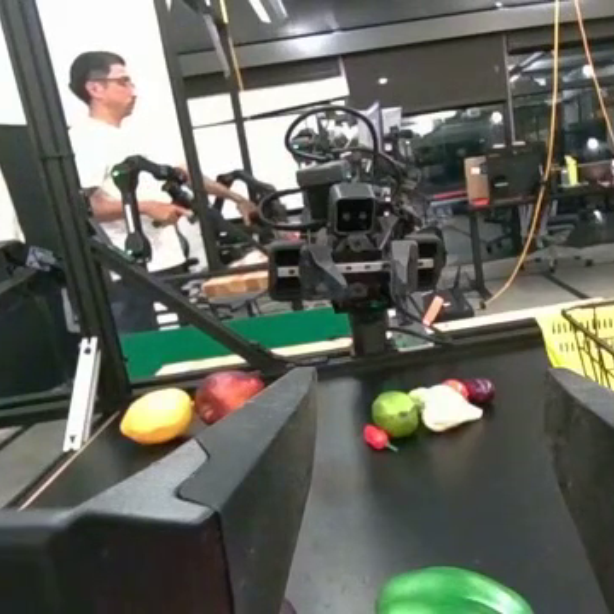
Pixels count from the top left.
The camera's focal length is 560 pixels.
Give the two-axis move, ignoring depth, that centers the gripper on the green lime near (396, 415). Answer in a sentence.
7 mm to the left and 237 mm down should do it.
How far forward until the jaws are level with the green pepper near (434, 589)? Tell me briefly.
Looks like 95 mm.
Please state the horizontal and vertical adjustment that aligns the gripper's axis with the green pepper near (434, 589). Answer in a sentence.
The in-plane displacement from the gripper axis to the green pepper near (434, 589) amounts to 9 mm to the right and 155 mm down.
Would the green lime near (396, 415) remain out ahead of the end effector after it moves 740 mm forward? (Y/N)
N
